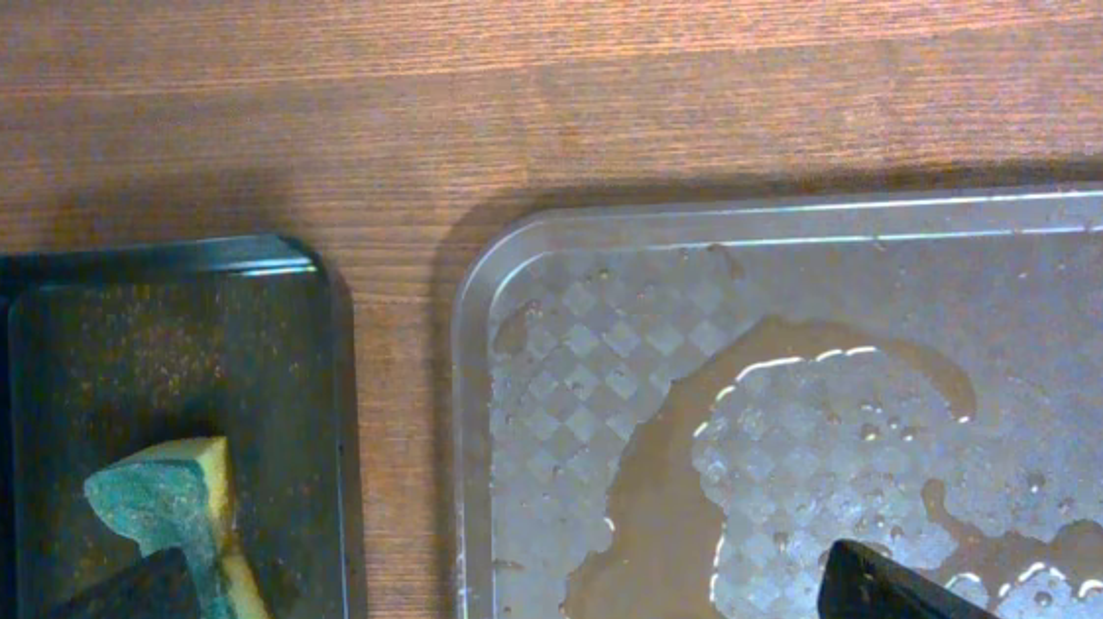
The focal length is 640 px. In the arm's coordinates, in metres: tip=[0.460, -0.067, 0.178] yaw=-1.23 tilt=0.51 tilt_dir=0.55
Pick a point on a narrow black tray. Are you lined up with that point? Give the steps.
Narrow black tray: pixel (140, 354)
Spot straight below the gripper: (561, 452)
Offset right in the image ≈ -0.198 m
Offset up in the image ≈ 0.042 m
Image right, in the arm's axes = (cos(yaw), sin(yaw)) = (cos(-1.23), sin(-1.23)) = (0.334, -0.942)
Image up, in the arm's axes = (-sin(yaw), cos(yaw)) = (0.942, 0.334)
Move = offset right · image right + offset up · image up = -0.198 · (0.334, -0.942) + 0.042 · (0.942, 0.334) = (-0.027, 0.201) m
New position = tip + move = (0.460, -0.067) + (-0.027, 0.201) = (0.433, 0.134) m
Distance to move = √((-0.027)² + 0.201²) = 0.203 m
Lined up (within 0.02 m)? 0.203 ≥ 0.02, so no
